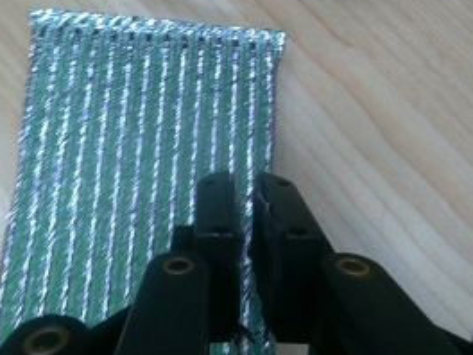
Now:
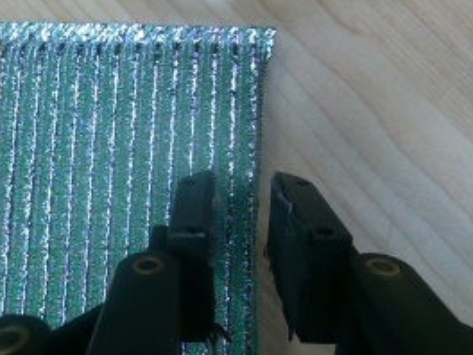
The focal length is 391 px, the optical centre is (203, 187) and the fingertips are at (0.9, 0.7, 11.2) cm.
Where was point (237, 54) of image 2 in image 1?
[255, 49]
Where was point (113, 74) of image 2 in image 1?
[145, 57]
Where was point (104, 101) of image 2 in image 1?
[135, 80]
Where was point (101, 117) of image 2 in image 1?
[132, 94]
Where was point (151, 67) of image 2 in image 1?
[179, 53]
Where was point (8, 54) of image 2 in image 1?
[46, 34]
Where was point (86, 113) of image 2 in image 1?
[118, 90]
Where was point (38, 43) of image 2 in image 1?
[74, 27]
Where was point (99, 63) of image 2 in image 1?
[132, 48]
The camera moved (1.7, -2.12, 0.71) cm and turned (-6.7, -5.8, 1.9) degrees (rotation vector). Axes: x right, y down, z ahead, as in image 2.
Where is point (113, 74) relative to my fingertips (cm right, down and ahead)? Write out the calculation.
Match in image 1: (145, 57)
Lens distortion: small
Corrected for the turn = (145, 57) rotated by (6.7, 5.8, -1.9) degrees = (178, 7)
Disparity in y = 7 − 74 = -67 px
Pixels from centre = 7 − 187 = -180 px
Depth = (focal length × move down − pixels from centre × move ahead) ÷ disparity = (391 × (-2.12) − (-180) × 0.71) ÷ (-67) = (-828.92 − (-127.8)) ÷ (-67) = -701.12 ÷ (-67) = 10.5 cm
Right of the camera = (x − centre x) × depth ÷ focal length = (113 − 203) × 10.5 ÷ 391 = -2.4 cm
Down from the camera = (y − centre y) × depth ÷ focal length = (74 − 187) × 10.5 ÷ 391 = -3.0 cm
From the fingertips = (right, down, depth) − fingertips = (-2.4, -3.0, 10.5) − (0.9, 0.7, 11.2) = (-3.3, -3.7, -0.7) cm
If I closed now, would that point be between the fingertips? no
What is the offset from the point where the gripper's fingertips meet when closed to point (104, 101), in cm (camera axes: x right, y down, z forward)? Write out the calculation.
Match in image 1: (135, 80)
Lens distortion: small
Corrected for the turn = (135, 80) rotated by (6.7, 5.8, -1.9) degrees = (169, 33)
Disparity in y = 33 − 101 = -68 px
Pixels from centre = 33 − 187 = -154 px
Depth = (focal length × move down − pixels from centre × move ahead) ÷ disparity = (391 × (-2.12) − (-154) × 0.71) ÷ (-68) = (-828.92 − (-109.34)) ÷ (-68) = -719.58 ÷ (-68) = 10.6 cm
Right of the camera = (x − centre x) × depth ÷ focal length = (104 − 203) × 10.6 ÷ 391 = -2.7 cm
Down from the camera = (y − centre y) × depth ÷ focal length = (101 − 187) × 10.6 ÷ 391 = -2.3 cm
From the fingertips = (right, down, depth) − fingertips = (-2.7, -2.3, 10.6) − (0.9, 0.7, 11.2) = (-3.6, -3.0, -0.6) cm
If I closed now, would that point be between the fingertips? no
